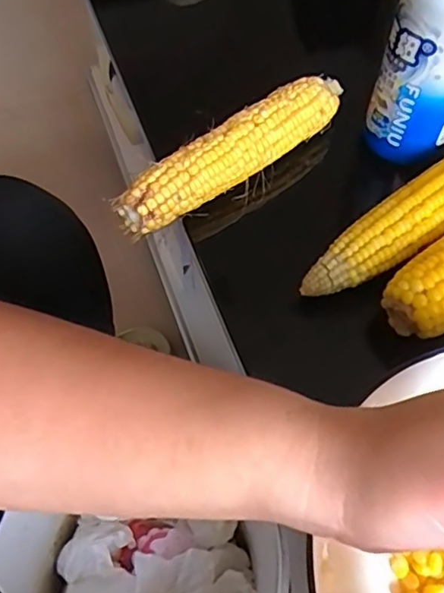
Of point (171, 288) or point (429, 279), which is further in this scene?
point (171, 288)

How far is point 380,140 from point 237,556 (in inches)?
19.51

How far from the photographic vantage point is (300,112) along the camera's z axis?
0.41m

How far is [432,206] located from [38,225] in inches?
11.86

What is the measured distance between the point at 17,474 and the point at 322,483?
129 mm

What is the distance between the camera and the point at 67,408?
228 mm

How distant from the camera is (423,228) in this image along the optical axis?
359 mm

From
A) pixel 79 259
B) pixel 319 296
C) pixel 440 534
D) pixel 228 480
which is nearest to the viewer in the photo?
pixel 440 534

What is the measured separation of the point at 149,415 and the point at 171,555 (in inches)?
18.21

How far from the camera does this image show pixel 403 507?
6.88 inches

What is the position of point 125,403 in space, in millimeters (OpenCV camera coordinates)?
(-37, 41, 223)

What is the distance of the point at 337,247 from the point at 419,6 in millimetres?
158

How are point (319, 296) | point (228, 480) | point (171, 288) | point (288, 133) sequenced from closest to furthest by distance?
point (228, 480) < point (319, 296) < point (288, 133) < point (171, 288)

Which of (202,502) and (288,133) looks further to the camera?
(288,133)

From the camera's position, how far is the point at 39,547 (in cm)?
60.7

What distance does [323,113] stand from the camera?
42.3cm

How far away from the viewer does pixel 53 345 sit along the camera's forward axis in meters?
0.24

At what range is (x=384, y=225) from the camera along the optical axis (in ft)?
1.17

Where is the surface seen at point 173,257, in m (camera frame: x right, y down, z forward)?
(-0.064, -0.052, 0.740)

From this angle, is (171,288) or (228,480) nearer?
(228,480)

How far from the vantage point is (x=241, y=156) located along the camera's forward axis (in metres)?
0.39

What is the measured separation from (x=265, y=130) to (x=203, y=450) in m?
0.26

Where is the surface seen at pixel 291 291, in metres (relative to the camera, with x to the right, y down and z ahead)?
(0.045, -0.003, 0.366)
